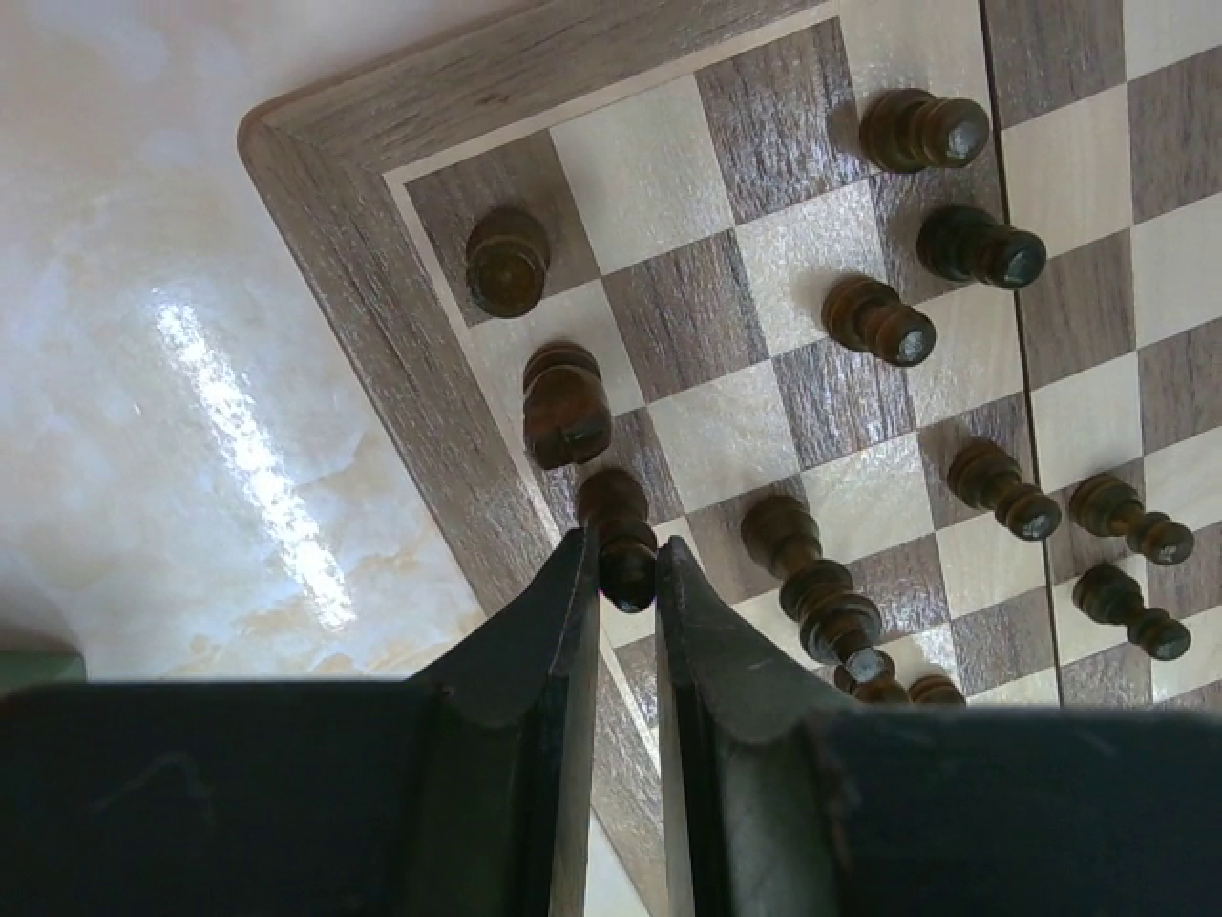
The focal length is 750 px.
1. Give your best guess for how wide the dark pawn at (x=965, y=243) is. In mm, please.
13
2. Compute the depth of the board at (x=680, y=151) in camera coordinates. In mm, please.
148
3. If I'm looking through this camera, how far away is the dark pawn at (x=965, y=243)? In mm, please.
148
